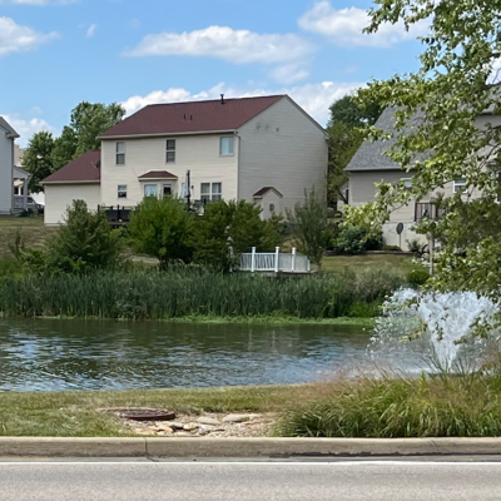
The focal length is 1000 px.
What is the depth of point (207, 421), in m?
12.945
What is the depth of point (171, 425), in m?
12.504
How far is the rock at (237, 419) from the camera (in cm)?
1314.8
